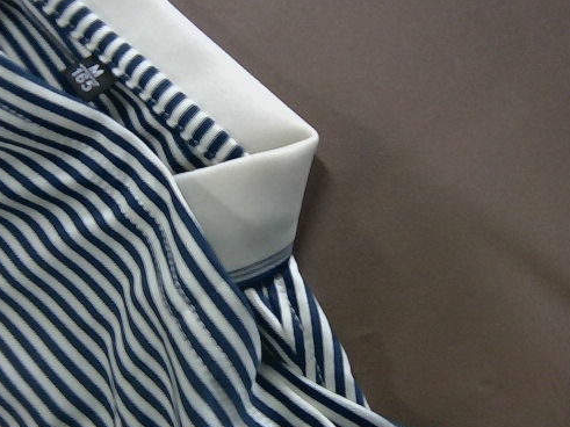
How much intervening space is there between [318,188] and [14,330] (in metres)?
0.115

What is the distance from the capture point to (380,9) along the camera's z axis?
0.183 metres

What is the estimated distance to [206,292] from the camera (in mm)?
162

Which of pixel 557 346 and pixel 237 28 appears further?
pixel 237 28

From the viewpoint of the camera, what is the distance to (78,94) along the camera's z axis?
0.180 metres

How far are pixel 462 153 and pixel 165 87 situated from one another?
0.100 metres

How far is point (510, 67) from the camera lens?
17.6cm

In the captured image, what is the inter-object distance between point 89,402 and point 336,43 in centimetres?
14.7

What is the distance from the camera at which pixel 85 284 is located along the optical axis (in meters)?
0.180

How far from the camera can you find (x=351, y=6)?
0.604 feet

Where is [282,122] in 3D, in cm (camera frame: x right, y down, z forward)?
(-0.1, -2.9, 17.0)

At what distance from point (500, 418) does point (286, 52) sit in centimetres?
13.9

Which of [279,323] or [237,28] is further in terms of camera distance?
[237,28]

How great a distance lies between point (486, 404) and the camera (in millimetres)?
170

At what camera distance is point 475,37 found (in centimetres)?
17.8

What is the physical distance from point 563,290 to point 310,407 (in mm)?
88

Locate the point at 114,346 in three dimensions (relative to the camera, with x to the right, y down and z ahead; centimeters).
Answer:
(-5.6, 4.4, 17.7)

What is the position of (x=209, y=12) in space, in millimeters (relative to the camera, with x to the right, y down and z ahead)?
(-27, -72, 191)

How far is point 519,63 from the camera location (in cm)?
17.5

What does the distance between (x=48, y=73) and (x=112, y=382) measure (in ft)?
0.359
